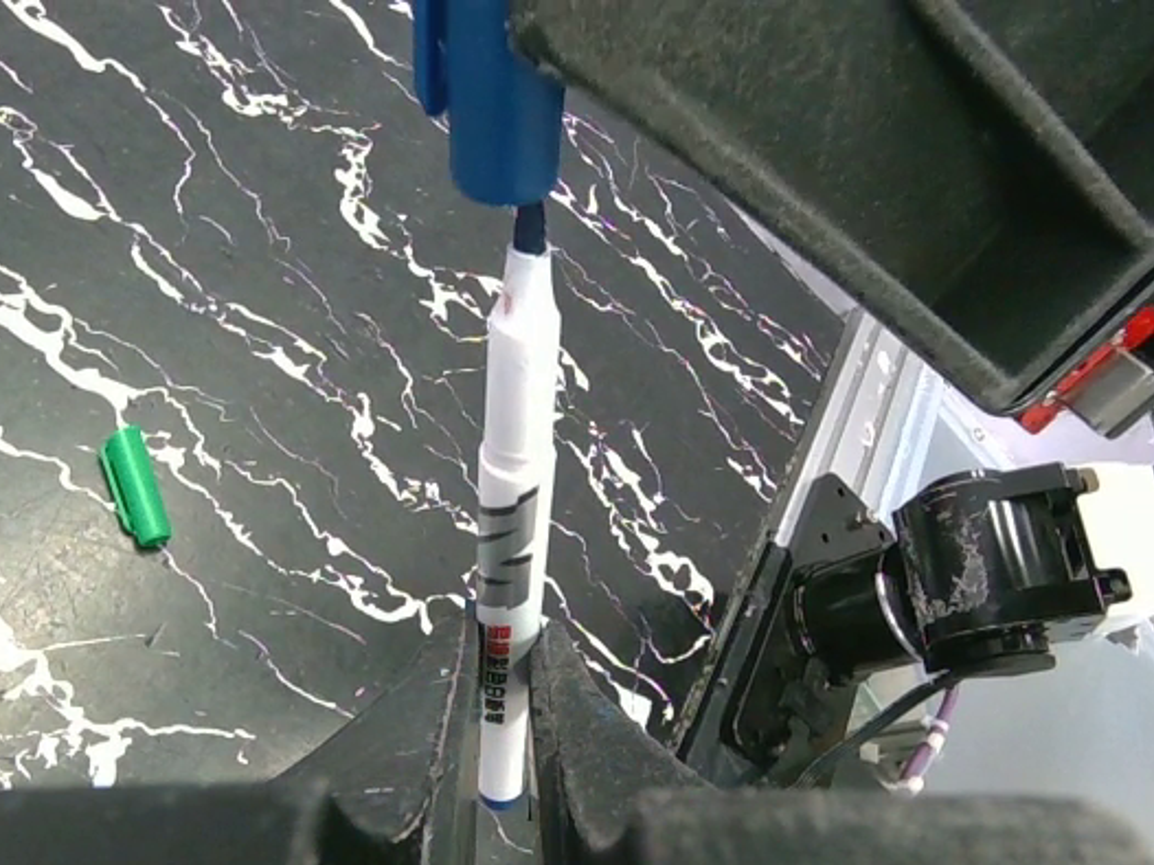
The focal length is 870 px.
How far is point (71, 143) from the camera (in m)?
0.33
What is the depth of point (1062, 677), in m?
0.61
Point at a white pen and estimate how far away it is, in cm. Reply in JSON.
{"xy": [510, 506], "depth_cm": 11.7}
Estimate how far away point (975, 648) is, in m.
0.37
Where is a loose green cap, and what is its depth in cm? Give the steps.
Position in the image: (137, 486)
Opposite edges: (115, 431), (155, 550)
Apparent span = √((155 − 115)² + (550 − 431)²) = 126 px
Physical span ≈ 4.3 cm
Depth = focal length × physical span / apparent span = 870 × 4.3 / 126 = 29.7 cm
